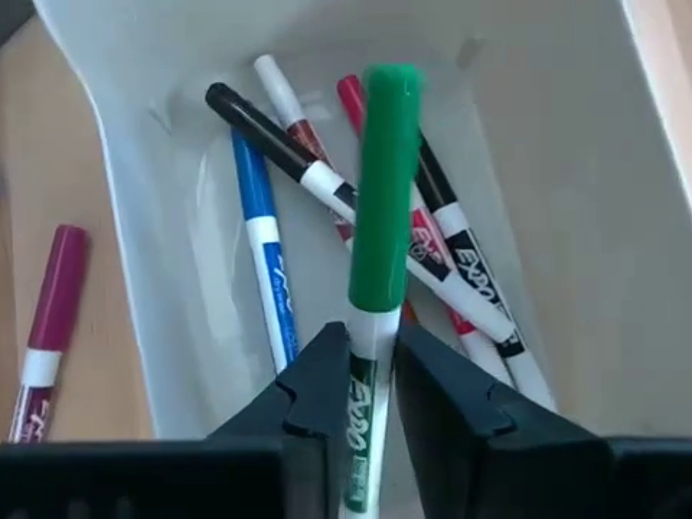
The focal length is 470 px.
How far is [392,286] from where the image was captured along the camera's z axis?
9.2 cm

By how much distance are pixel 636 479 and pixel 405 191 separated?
0.061 meters

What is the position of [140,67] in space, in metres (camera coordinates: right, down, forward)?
(-0.067, -0.063, 0.150)

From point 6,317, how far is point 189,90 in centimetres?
11.0

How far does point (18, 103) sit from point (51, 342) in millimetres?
97

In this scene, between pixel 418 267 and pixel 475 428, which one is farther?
pixel 418 267

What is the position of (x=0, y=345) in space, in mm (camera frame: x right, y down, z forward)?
(-128, 32, 168)

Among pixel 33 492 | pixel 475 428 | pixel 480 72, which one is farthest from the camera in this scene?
pixel 480 72

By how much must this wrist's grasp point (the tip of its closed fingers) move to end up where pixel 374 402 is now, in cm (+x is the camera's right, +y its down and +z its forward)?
(-0.1, 1.1, -1.2)

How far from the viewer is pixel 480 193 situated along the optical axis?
0.178 m

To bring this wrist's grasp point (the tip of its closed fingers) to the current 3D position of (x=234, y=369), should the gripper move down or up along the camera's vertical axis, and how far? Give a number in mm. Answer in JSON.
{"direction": "down", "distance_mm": 21}

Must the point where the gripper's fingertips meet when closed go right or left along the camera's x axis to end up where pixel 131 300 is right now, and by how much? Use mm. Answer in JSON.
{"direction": "left", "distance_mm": 61}

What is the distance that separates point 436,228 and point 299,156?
0.055m

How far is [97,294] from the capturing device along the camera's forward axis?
172 millimetres

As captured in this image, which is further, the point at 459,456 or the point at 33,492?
the point at 459,456

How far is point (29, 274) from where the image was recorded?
0.564ft

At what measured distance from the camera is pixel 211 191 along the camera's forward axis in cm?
17.5

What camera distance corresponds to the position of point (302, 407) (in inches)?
2.58

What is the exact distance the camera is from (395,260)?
91 mm

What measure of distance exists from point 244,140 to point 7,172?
9.6 cm

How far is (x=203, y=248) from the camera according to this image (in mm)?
172

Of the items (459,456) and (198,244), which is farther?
(198,244)

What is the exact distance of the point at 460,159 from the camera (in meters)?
0.180

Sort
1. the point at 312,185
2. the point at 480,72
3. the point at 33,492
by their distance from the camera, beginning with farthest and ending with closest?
1. the point at 480,72
2. the point at 312,185
3. the point at 33,492

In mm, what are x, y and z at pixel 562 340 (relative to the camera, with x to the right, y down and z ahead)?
(74, 28, 162)

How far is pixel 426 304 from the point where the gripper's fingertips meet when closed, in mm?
64

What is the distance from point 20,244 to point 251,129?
100 mm
